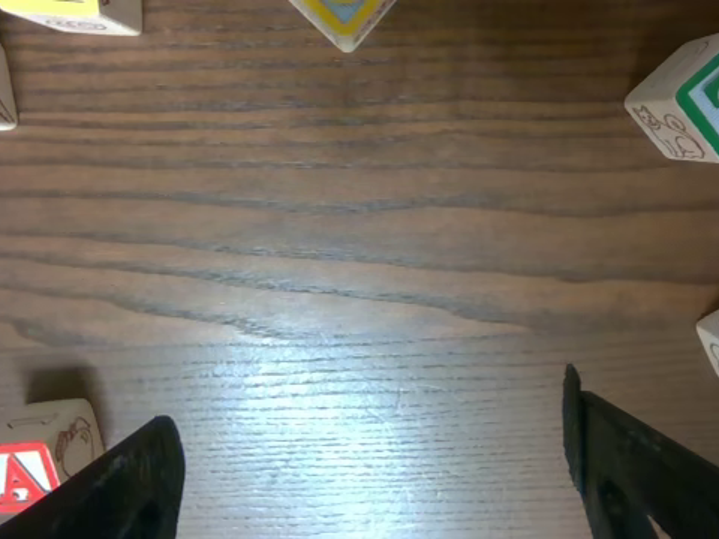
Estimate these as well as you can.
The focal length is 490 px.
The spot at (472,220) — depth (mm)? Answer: 186 mm
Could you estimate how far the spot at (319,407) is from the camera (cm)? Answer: 20.8 cm
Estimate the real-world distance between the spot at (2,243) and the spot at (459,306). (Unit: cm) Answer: 18.2 cm
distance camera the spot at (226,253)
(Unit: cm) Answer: 19.0 cm
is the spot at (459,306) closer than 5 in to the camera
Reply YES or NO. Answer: NO
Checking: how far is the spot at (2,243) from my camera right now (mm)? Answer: 189 mm
